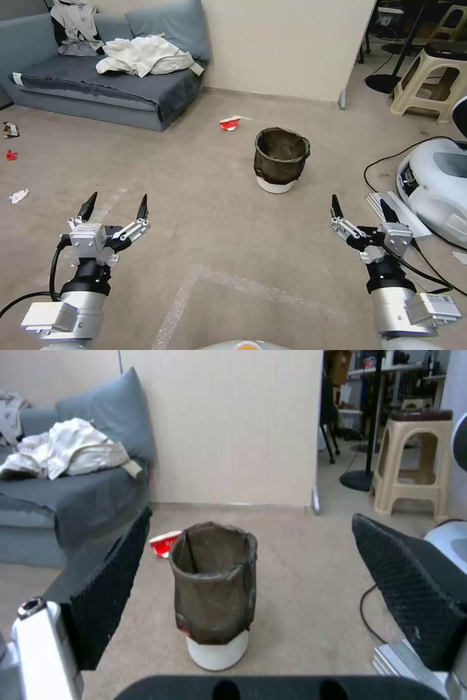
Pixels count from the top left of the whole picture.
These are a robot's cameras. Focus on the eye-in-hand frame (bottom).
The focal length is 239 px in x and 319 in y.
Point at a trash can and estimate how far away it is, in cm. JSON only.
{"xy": [214, 594], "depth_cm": 58.3}
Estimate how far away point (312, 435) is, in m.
1.517
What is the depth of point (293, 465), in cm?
158.9
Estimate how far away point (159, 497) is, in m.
1.805
